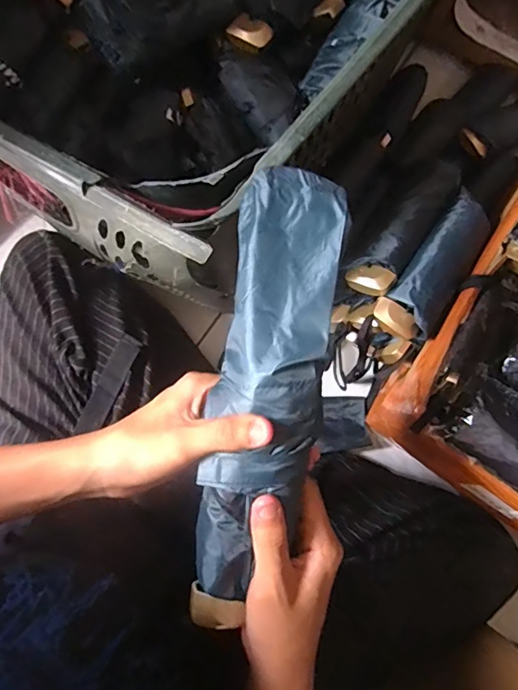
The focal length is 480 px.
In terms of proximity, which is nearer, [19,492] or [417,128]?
[19,492]

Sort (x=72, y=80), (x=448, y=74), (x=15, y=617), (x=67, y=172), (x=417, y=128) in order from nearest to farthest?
(x=15, y=617) → (x=67, y=172) → (x=72, y=80) → (x=417, y=128) → (x=448, y=74)

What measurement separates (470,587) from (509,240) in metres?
0.37

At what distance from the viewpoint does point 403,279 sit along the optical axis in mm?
502

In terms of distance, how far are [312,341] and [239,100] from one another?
330 mm

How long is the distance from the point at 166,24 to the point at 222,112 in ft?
0.32

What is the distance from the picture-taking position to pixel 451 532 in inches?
20.02

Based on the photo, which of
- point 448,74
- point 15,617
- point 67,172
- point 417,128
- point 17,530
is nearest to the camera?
point 15,617

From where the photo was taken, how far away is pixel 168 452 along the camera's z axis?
0.28 metres

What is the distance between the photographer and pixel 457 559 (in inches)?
20.23

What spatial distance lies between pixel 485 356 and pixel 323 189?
10.23 inches

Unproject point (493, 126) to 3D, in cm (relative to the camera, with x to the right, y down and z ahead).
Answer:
(33.3, -31.2, 68.7)

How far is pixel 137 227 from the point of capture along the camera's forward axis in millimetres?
344

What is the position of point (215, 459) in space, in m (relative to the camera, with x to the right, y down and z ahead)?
(-0.026, 0.068, 0.288)

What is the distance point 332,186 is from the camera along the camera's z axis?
30.4 cm

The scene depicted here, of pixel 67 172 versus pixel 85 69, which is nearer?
pixel 67 172

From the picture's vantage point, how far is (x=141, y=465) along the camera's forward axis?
28.6cm

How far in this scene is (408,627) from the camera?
0.51 metres

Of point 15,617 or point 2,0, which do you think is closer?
point 15,617

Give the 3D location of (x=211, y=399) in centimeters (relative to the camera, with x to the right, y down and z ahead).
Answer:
(-2.9, 3.4, 29.7)

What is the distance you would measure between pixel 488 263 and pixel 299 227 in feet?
0.95

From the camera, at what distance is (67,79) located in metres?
0.51

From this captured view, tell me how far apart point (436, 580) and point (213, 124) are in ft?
1.75
